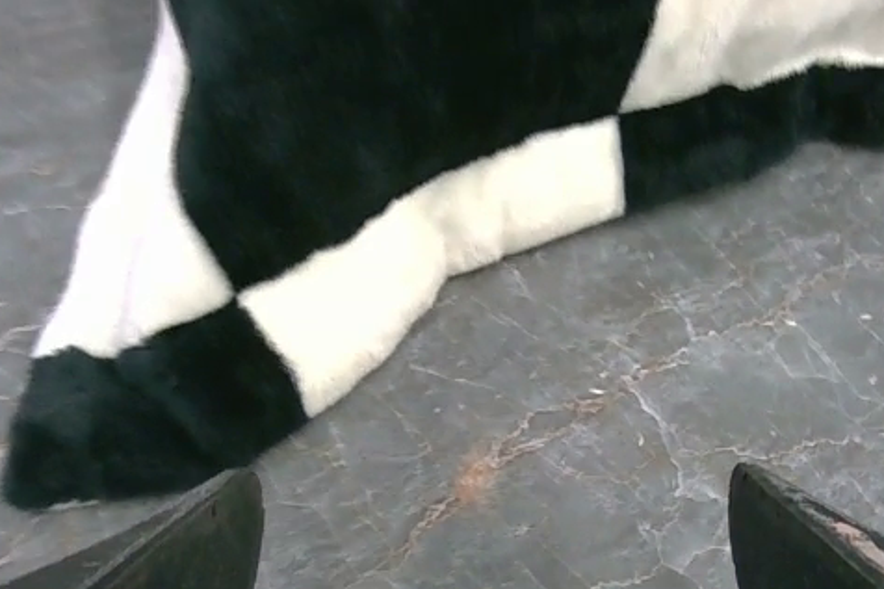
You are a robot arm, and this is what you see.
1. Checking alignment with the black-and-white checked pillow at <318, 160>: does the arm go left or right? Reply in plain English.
I'd say left.
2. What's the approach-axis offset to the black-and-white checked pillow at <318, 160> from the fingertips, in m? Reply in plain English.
Approx. 0.096 meters.
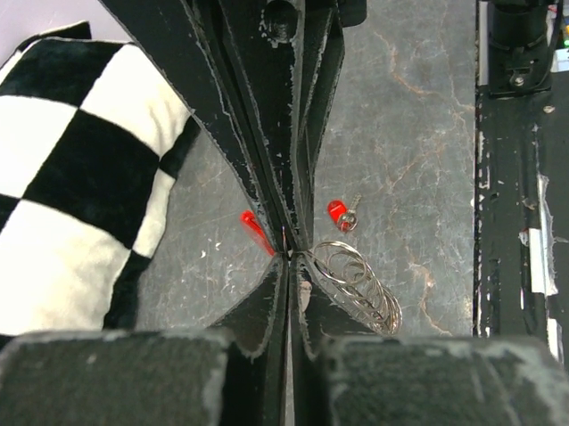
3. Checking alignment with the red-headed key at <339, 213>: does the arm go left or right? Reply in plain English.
I'd say right.
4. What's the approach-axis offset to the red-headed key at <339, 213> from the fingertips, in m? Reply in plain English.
Approx. 0.234 meters.
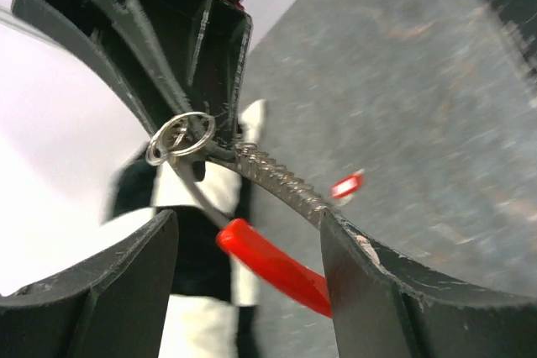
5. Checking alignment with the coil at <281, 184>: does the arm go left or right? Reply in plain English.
I'd say right.
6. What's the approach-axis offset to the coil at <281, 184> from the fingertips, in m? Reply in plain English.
Approx. 0.033 meters.
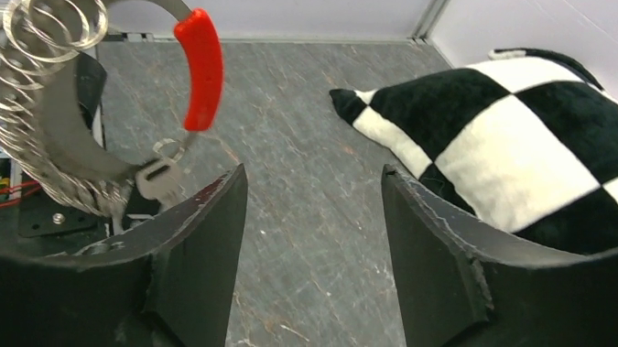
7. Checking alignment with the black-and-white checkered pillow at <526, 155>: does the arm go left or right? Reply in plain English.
I'd say right.
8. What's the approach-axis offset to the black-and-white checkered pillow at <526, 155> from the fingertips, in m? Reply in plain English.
Approx. 0.202 meters.
